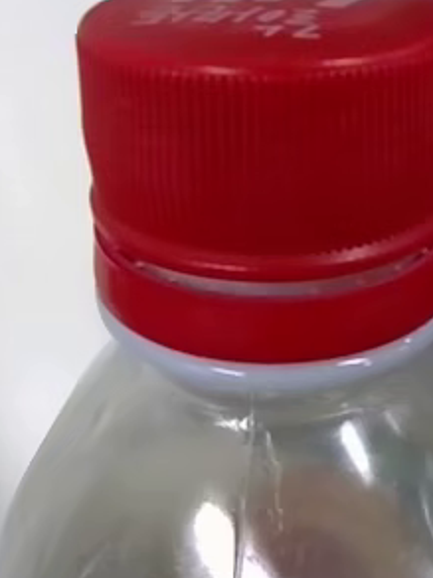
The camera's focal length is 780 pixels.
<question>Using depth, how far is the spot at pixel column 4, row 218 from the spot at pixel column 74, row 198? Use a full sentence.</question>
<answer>Measured point to point, the spot at pixel column 4, row 218 and the spot at pixel column 74, row 198 are 47 millimetres apart.</answer>
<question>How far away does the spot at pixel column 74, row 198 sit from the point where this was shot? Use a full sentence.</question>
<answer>The depth of the spot at pixel column 74, row 198 is 525 millimetres.</answer>
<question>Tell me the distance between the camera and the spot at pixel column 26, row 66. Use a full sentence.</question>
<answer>The distance between the lens and the spot at pixel column 26, row 66 is 560 millimetres.</answer>
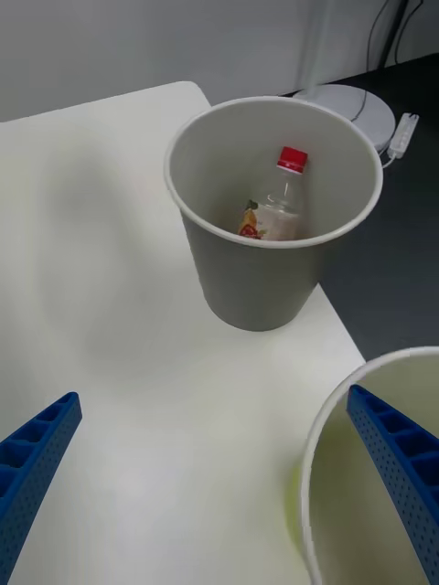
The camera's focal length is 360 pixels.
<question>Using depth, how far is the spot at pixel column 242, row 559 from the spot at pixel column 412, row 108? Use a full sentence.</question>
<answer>Measured point to point, the spot at pixel column 242, row 559 and the spot at pixel column 412, row 108 are 2343 millimetres apart.</answer>
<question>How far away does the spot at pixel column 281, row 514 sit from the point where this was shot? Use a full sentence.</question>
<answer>The depth of the spot at pixel column 281, row 514 is 392 millimetres.</answer>
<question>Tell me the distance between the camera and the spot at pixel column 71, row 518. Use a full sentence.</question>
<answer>The distance between the lens and the spot at pixel column 71, row 518 is 392 millimetres.</answer>
